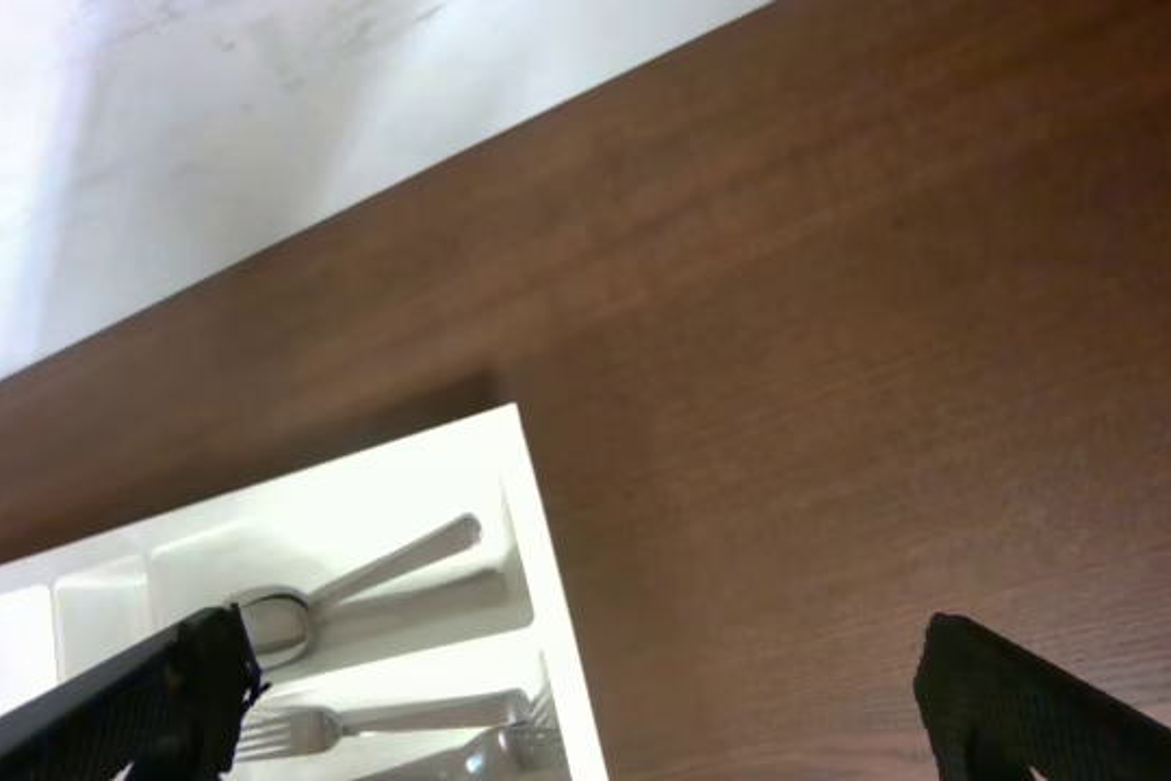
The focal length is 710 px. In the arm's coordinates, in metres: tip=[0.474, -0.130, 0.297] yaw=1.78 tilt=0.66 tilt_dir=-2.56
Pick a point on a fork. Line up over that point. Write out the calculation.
Fork: at (298, 734)
Spot straight below the gripper: (737, 549)
Offset right in the image ≈ -0.268 m
Offset up in the image ≈ -0.117 m
Image right, in the arm's axes = (cos(yaw), sin(yaw)) = (cos(1.78), sin(1.78)) = (-0.208, 0.978)
Image up, in the arm's axes = (-sin(yaw), cos(yaw)) = (-0.978, -0.208)
Move = offset right · image right + offset up · image up = -0.268 · (-0.208, 0.978) + (-0.117) · (-0.978, -0.208) = (0.170, -0.238) m
Target = tip + move = (0.474, -0.130) + (0.170, -0.238) = (0.644, -0.368) m
Length of the move = √(0.170² + (-0.238)²) = 0.292 m
Lined up already (within 0.02 m)? 0.292 ≥ 0.02, so no
